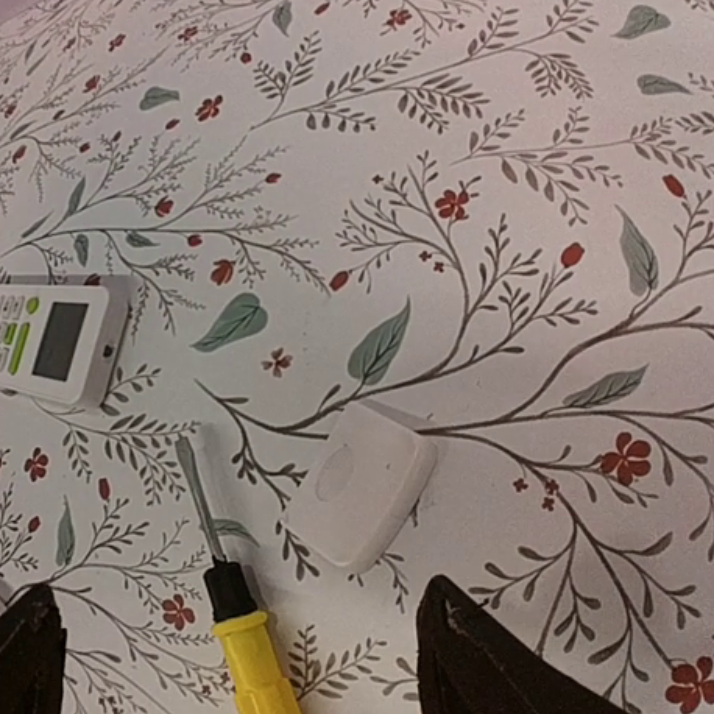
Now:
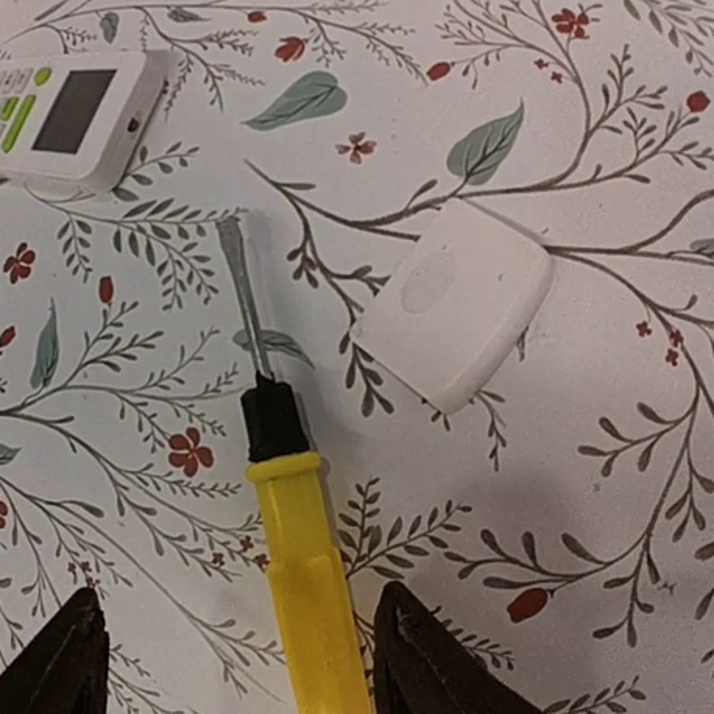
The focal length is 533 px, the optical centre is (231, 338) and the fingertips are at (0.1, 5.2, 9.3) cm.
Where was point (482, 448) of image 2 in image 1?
[390, 597]
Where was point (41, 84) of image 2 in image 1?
[32, 313]
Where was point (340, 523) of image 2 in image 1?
[290, 659]
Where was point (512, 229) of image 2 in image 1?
[397, 423]
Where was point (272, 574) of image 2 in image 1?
[238, 701]
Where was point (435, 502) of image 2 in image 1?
[358, 640]
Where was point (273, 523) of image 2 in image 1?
[234, 665]
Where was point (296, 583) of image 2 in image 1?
[255, 707]
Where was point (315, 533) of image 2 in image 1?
[266, 671]
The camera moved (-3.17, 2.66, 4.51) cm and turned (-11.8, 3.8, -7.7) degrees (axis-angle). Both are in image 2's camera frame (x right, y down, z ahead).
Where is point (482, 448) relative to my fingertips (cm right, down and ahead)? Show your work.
In image 1: (390, 597)
Lens distortion: large, but it has little effect on this depth
Without the rotation = (390, 597) rotated by (11.8, -3.8, 7.7) degrees = (316, 484)
Shift in x = 316 - 482 = -166 px
Pixels from centre = 316 - 231 = 85 px
Depth = (focal length * move right - pixels from centre * move ahead) / shift = (533 * (-3.17) - 85 * 4.51) / (-166) = (-1689.61 - 383.35) / (-166) = -2072.96 / (-166) = 12.5 cm
Right of the camera ≈ 6.5 cm
Down from the camera ≈ 2.8 cm
Offset = (right, down, depth) - fingertips = (6.5, 2.8, 12.5) - (0.1, 5.2, 9.3) = (6.4, -2.4, 3.2) cm
If I closed now, would that point be between the fingertips? no
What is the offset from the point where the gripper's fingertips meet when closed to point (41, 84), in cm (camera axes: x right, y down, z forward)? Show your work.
In image 1: (32, 313)
Lens distortion: too large to triangulate
Estimated depth ≈ 19.2 cm
Right of the camera ≈ -7.8 cm
Down from the camera ≈ -10.4 cm
Offset = (right, down, depth) - fingertips = (-7.8, -10.4, 19.2) - (0.1, 5.2, 9.3) = (-7.9, -15.6, 9.9) cm
If I closed now, would that point be between the fingertips? no
